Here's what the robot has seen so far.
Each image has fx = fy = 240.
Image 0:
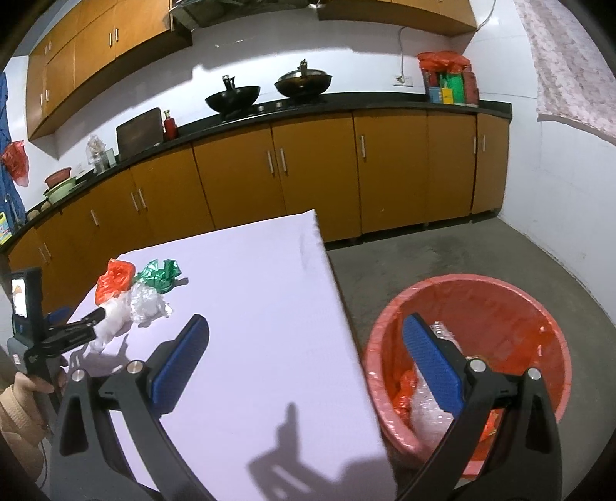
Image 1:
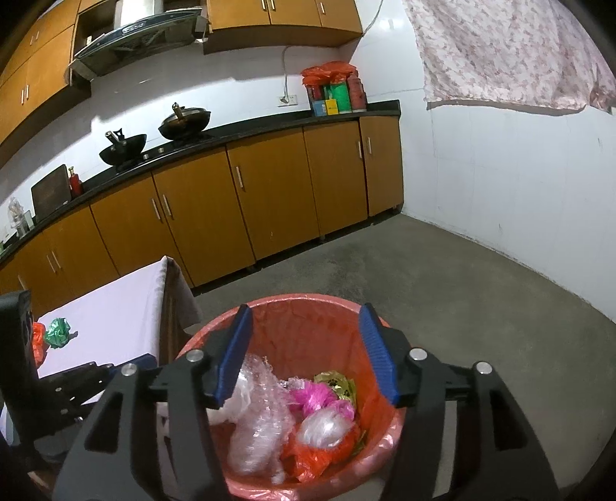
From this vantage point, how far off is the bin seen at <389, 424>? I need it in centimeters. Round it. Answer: 16 cm.
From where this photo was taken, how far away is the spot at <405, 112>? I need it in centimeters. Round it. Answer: 129 cm.
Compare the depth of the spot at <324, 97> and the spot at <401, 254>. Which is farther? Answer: The spot at <324, 97>.
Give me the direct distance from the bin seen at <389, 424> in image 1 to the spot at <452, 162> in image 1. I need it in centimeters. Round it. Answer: 144 cm.
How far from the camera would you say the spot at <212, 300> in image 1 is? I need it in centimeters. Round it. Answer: 117 cm.
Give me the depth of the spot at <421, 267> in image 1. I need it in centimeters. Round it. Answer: 112 cm.
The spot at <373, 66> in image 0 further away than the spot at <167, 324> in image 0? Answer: Yes.
